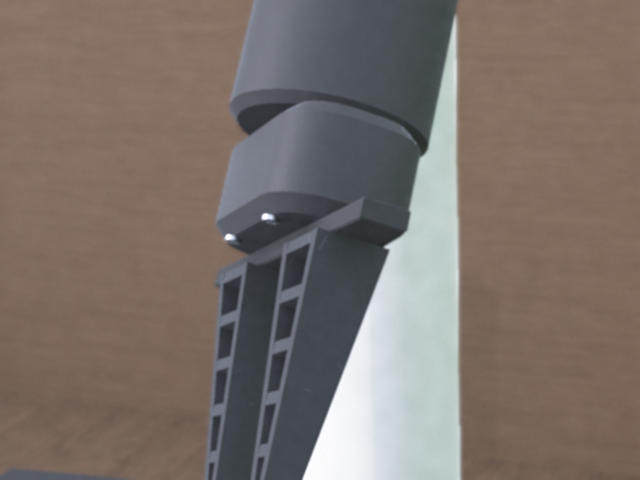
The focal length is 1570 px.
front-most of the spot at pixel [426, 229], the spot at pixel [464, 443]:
the spot at pixel [426, 229]
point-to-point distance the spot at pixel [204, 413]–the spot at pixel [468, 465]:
0.86 metres
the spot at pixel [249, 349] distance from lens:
0.46 metres
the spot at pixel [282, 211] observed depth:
0.42 metres
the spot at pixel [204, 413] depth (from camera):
4.58 metres
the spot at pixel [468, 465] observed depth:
4.13 metres
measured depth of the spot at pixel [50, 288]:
4.75 metres
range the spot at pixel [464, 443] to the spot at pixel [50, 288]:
1.37 metres
